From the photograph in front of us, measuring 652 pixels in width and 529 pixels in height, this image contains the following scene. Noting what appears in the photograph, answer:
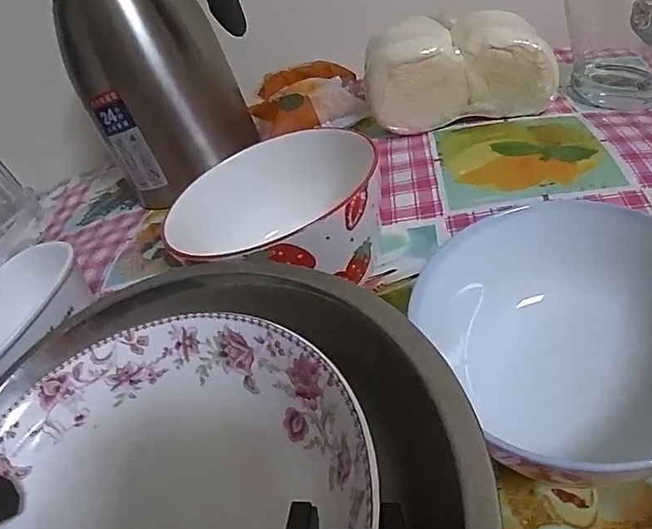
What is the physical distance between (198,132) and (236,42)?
0.641ft

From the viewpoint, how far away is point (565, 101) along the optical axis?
371 mm

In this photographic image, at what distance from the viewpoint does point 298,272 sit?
18.2 centimetres

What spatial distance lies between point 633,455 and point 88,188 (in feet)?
1.891

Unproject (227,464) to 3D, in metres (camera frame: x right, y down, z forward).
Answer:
(-0.034, 0.066, 0.159)

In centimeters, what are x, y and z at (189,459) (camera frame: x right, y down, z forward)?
(-4.9, 6.7, 16.6)

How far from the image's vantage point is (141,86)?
36.0 centimetres

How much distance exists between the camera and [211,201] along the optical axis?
0.280 m

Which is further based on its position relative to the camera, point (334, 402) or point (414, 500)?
point (334, 402)

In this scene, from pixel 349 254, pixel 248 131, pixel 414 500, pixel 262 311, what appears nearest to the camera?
pixel 414 500

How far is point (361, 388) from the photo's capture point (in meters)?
0.140

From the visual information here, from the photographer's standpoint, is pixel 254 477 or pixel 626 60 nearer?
pixel 254 477

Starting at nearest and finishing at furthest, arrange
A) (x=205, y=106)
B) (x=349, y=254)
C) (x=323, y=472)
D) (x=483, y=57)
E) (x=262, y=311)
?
(x=323, y=472) < (x=262, y=311) < (x=349, y=254) < (x=483, y=57) < (x=205, y=106)

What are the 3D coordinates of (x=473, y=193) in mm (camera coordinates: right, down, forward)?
(87, -46, 297)

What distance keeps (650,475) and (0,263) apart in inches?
23.89

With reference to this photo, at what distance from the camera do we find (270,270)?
7.42 inches

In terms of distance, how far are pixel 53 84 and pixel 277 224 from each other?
46.7 cm

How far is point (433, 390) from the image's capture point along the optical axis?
127 mm

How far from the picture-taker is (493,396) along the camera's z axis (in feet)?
0.551

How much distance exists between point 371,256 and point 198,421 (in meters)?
0.117

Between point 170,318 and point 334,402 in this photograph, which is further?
point 170,318

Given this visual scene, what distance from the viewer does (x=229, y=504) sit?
5.86 inches

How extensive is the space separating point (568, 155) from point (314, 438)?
25.6 centimetres
